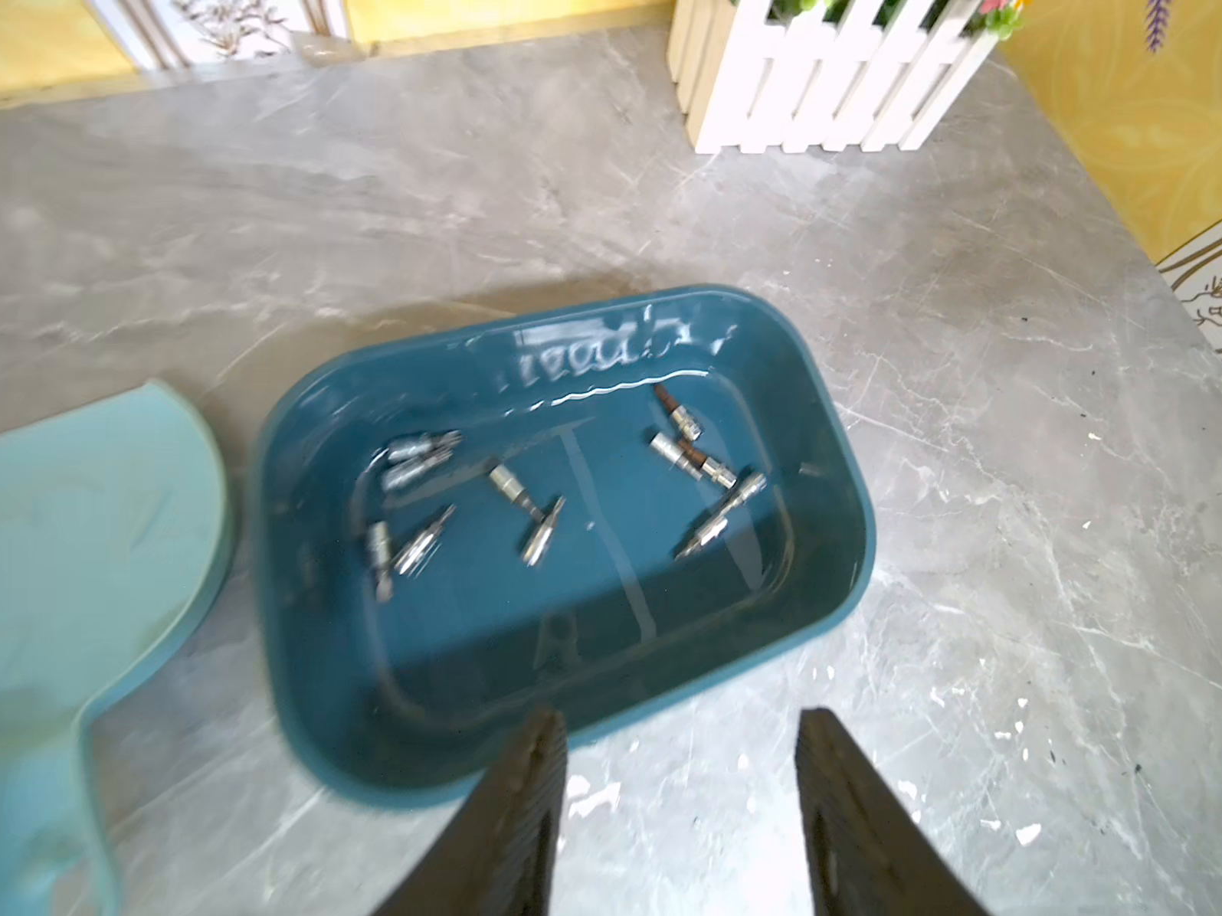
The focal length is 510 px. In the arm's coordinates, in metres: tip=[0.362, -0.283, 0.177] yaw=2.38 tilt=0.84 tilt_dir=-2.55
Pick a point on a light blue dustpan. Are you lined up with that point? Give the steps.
Light blue dustpan: at (80, 508)
Going straight down, the gripper lands at: (593, 681)
Gap right in the picture: about -0.230 m
Gap up in the picture: about 0.068 m
Picture right, in the arm's axes = (cos(yaw), sin(yaw)) = (cos(2.38), sin(2.38)) = (-0.724, 0.690)
Picture up, in the arm's axes = (-sin(yaw), cos(yaw)) = (-0.690, -0.724)
Move = gap right * picture right + gap up * picture up = -0.230 * (-0.724, 0.690) + 0.068 * (-0.690, -0.724) = (0.120, -0.208) m
New position = tip + move = (0.362, -0.283) + (0.120, -0.208) = (0.482, -0.491) m
Length of the move = sqrt(0.120^2 + (-0.208)^2) = 0.240 m
Lined up (within 0.02 m)? 0.240 >= 0.02, so no
